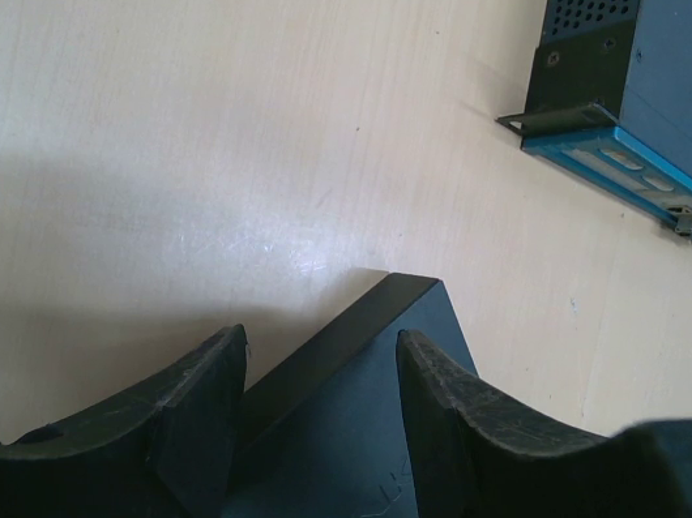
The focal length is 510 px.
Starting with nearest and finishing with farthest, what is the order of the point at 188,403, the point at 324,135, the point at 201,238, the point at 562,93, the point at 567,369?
the point at 188,403 → the point at 201,238 → the point at 324,135 → the point at 562,93 → the point at 567,369

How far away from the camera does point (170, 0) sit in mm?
137

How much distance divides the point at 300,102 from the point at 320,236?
0.140 ft

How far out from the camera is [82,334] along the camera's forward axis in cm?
12.9

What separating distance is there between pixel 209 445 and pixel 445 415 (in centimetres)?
5.2

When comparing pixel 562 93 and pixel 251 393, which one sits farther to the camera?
pixel 562 93

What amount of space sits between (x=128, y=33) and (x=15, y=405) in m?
0.097

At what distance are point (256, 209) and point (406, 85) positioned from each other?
0.075 m

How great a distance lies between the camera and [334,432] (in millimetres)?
147

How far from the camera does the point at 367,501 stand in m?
0.157

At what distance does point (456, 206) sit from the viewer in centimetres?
20.7

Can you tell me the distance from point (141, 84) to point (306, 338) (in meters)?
0.090

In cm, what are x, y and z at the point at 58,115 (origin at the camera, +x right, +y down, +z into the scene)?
(-6.9, -3.4, 12.3)

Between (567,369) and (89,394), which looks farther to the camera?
(567,369)

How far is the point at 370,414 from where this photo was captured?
0.506 ft

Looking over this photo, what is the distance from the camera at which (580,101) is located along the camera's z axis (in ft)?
0.677

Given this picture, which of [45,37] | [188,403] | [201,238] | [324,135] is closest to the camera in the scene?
[188,403]

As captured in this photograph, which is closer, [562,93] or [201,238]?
[201,238]

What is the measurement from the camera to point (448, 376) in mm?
101

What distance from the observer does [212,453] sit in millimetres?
107

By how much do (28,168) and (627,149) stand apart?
0.206 m

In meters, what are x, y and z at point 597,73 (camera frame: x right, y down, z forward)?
(0.099, -0.073, 0.203)

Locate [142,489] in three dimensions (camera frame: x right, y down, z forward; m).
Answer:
(-0.029, 0.033, 0.071)
